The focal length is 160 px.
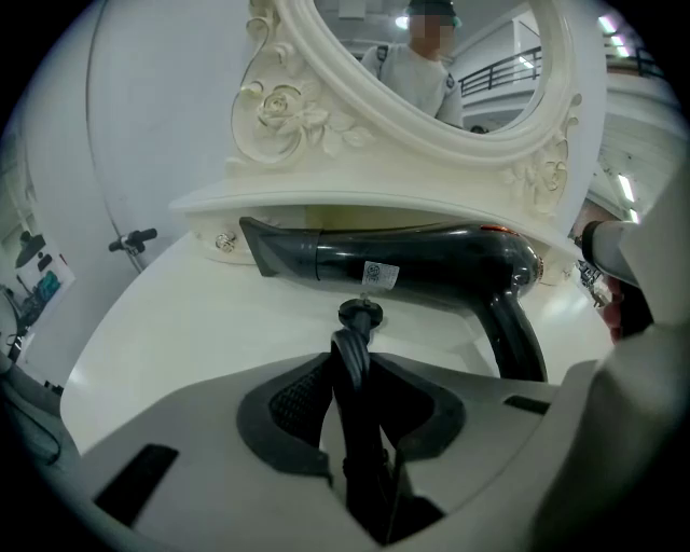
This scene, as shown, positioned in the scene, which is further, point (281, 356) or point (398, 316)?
point (398, 316)

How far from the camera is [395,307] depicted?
0.158 m

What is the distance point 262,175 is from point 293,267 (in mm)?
199

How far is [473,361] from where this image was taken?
0.127 meters

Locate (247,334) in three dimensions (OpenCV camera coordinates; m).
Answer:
(-0.096, 0.060, 0.139)

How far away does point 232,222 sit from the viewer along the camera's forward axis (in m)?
0.151

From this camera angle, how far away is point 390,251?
0.120 m

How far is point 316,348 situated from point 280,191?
146mm

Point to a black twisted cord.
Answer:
(354, 377)

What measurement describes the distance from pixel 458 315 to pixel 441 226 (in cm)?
10.2

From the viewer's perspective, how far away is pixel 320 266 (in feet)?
0.434

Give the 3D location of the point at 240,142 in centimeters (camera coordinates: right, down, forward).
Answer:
(-16.2, -20.2, 18.4)

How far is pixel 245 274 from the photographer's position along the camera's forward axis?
18.0 cm

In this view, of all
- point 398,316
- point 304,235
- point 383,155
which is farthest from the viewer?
point 383,155

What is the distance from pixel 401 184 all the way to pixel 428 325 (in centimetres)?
20.6

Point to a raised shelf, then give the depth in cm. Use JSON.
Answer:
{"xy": [356, 199], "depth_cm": 13.8}

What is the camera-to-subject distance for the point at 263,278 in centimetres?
17.6

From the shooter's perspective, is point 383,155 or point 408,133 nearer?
point 408,133

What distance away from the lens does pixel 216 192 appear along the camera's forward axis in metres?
0.155

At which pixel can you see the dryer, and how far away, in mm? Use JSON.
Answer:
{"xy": [431, 264], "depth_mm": 113}
